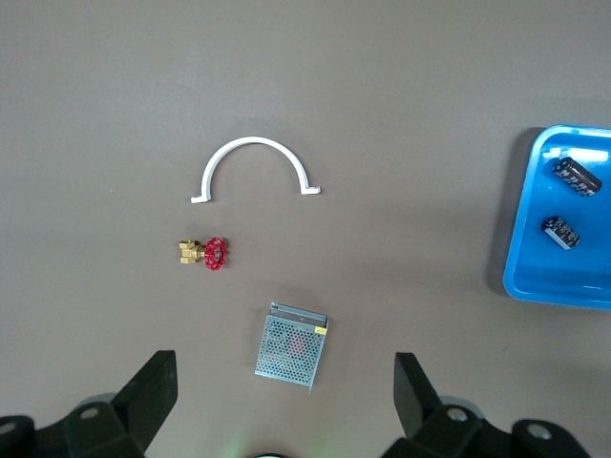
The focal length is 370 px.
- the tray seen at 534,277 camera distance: 58.6 centimetres
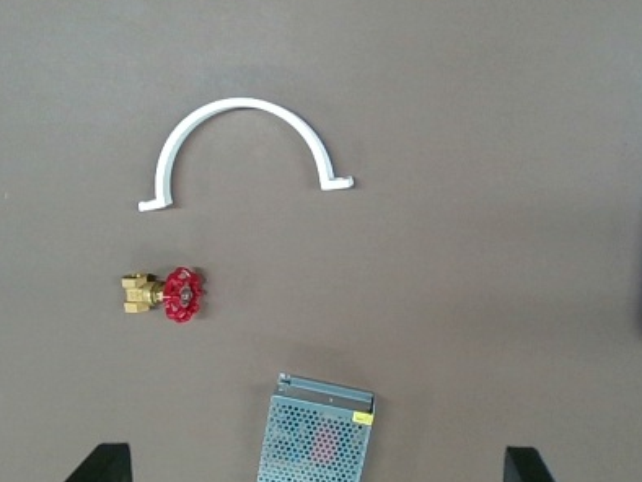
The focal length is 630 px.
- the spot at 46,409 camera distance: 66.5 centimetres
